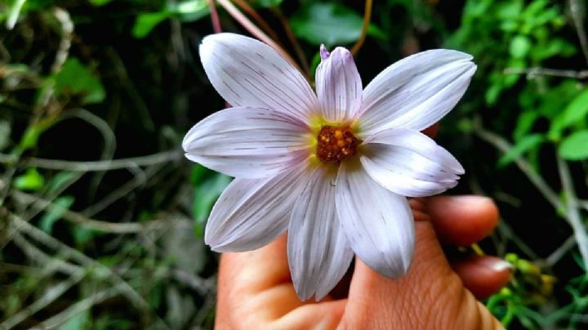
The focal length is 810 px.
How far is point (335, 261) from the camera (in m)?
0.26
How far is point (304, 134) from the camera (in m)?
0.27
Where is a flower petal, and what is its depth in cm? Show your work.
Position in the image: (317, 239)
Edge pixels: (317, 300), (320, 166)
Size in the image = √((320 - 317)² + (300 - 166)²) = 134 px
Physical size ≈ 4.3 cm
Distance from the camera = focal length · physical size / size in the image = 810 · 4.3 / 134 = 26.0 cm
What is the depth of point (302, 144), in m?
0.27
